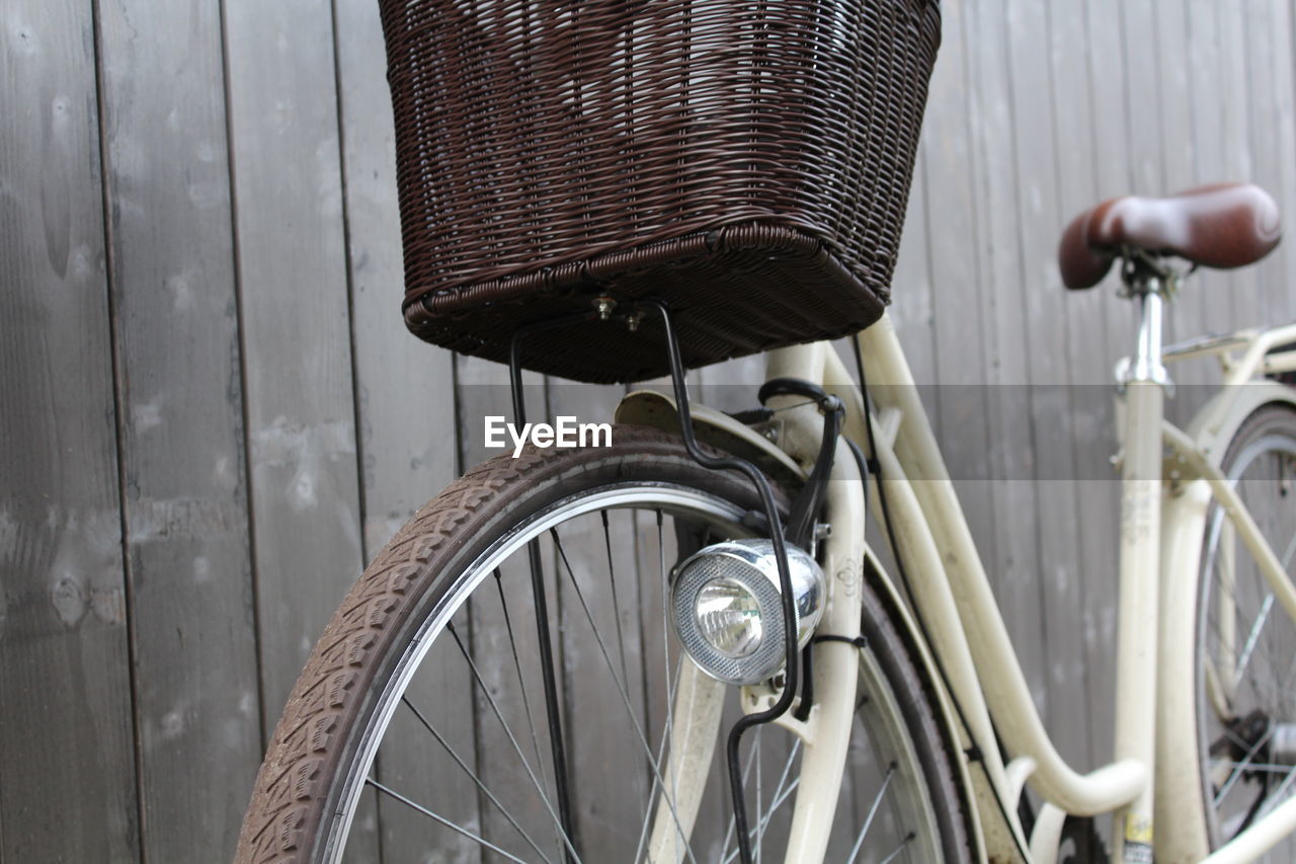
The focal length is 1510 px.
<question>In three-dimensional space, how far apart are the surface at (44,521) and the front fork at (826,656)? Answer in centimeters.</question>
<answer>43 centimeters</answer>
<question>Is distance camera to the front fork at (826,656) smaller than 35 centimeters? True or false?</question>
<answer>false</answer>
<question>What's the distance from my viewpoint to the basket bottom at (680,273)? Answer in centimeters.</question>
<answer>64 centimeters</answer>
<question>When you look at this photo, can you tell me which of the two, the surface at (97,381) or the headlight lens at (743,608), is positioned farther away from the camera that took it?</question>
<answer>the surface at (97,381)</answer>
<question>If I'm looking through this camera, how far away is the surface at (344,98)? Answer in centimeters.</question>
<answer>96 centimeters</answer>
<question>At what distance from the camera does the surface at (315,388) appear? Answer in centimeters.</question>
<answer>94 centimeters</answer>
